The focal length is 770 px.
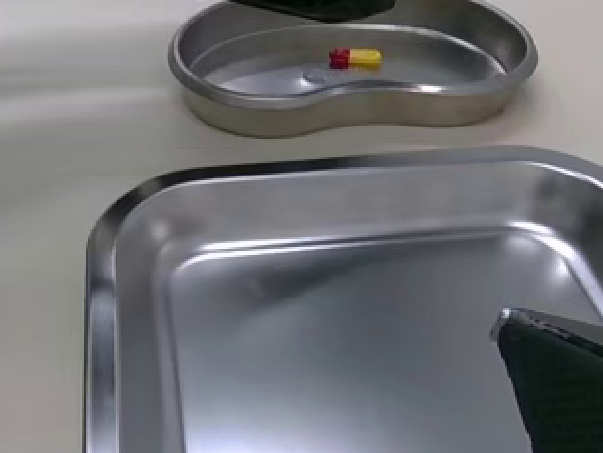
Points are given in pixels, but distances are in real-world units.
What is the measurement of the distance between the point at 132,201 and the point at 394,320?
4.17 inches

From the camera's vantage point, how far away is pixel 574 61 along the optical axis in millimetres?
420

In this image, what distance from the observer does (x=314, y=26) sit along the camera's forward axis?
42.5 cm

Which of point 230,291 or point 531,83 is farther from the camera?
point 531,83

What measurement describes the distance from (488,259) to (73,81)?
224 mm

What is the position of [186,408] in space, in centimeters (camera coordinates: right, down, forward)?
(-3.7, 6.0, 24.6)

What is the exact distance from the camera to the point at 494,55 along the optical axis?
1.362 feet

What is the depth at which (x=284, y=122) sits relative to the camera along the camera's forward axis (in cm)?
35.0

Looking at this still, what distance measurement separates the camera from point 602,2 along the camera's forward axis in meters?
0.469

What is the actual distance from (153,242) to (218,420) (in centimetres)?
7.8

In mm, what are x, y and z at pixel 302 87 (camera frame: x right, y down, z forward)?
(-1, -68, 386)

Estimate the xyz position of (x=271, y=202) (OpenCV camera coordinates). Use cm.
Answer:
(-1.2, -0.9, 30.0)

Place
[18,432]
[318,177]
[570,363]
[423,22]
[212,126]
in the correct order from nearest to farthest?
[570,363] < [18,432] < [318,177] < [212,126] < [423,22]

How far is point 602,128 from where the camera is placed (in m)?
0.376

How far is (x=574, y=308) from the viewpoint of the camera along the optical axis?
292mm

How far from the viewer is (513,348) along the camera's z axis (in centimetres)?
10.5

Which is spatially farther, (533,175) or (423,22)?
(423,22)

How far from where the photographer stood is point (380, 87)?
35.2 cm

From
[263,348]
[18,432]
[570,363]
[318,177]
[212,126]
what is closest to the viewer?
[570,363]

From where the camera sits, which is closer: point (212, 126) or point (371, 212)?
point (371, 212)

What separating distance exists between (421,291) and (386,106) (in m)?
0.102

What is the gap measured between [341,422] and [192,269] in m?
0.084

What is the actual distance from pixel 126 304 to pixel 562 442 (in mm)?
186
